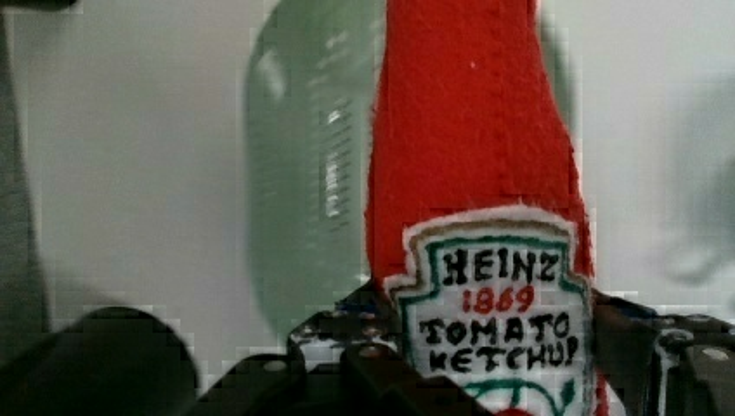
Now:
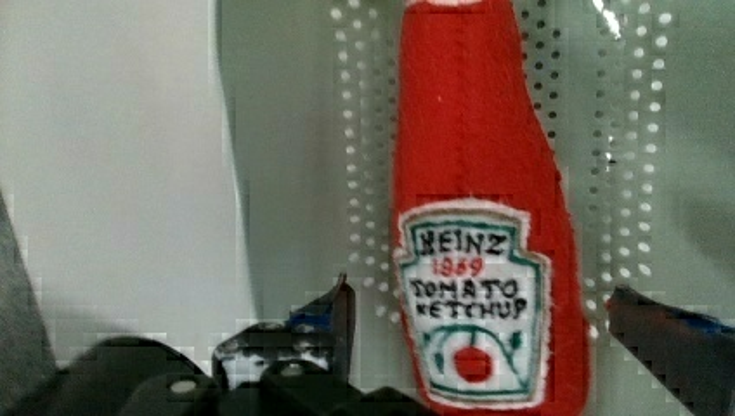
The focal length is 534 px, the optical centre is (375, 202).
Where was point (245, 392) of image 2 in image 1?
on the gripper
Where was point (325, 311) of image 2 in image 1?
on the gripper
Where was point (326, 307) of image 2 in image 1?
on the gripper
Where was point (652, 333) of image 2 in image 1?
on the gripper
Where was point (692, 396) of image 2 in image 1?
on the gripper
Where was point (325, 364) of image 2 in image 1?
on the gripper
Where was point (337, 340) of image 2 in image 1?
on the gripper
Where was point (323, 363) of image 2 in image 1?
on the gripper
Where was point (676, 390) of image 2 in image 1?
on the gripper
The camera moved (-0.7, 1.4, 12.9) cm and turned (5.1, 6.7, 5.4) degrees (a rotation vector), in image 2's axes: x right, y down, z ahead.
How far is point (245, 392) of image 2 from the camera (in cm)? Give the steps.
Match in image 1: it moves with the camera, so can't triangulate
Depth ≈ 10.4 cm
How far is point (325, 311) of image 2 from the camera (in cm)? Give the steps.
Match in image 1: it moves with the camera, so can't triangulate
Depth ≈ 13.3 cm
